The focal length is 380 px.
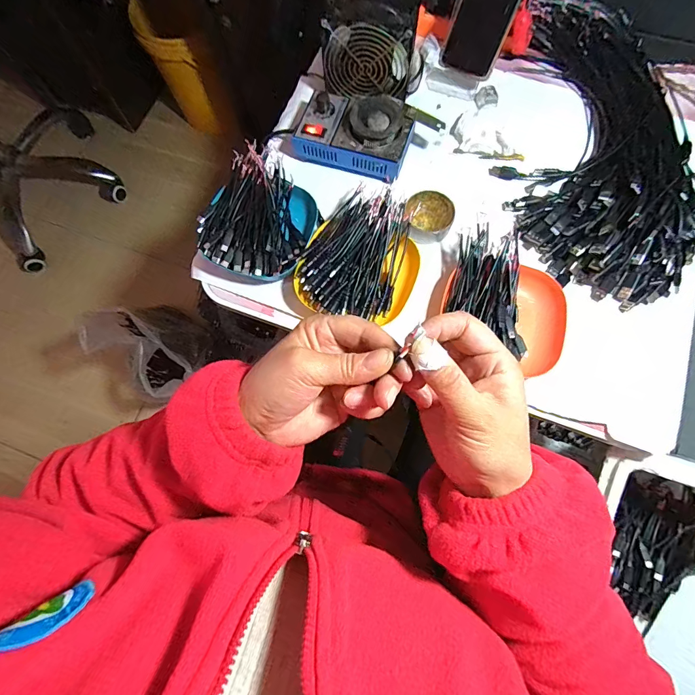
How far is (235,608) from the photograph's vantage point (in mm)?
194

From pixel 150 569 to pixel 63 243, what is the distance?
1.213 m

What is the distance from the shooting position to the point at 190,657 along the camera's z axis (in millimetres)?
174

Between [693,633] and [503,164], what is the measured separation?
72.0 cm

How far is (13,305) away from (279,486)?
1.238 meters

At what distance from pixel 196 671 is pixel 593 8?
2.757 ft

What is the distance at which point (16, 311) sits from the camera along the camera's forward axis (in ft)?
3.596

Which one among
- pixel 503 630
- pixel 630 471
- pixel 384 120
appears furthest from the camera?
pixel 384 120

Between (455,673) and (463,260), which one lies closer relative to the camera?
(455,673)

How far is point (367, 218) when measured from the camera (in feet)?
1.545

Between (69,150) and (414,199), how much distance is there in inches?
52.80

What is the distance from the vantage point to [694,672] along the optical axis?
54.2 centimetres

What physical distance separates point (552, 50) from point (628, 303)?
1.343 ft

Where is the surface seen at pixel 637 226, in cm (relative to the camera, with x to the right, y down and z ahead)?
(32.9, -13.8, 43.5)

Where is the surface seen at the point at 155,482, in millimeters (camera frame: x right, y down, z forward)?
(-135, 95, 269)

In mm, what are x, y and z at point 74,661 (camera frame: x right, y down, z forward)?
(-124, 143, 174)

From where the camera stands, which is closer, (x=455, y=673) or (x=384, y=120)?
(x=455, y=673)

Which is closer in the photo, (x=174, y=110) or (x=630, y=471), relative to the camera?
(x=630, y=471)

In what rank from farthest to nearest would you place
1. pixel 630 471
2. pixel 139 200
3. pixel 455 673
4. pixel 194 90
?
pixel 139 200
pixel 194 90
pixel 630 471
pixel 455 673

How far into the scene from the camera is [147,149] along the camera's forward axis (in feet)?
4.139

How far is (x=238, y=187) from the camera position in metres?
0.489

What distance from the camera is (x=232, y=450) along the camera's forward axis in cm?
24.9

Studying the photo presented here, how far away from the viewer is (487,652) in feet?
0.778
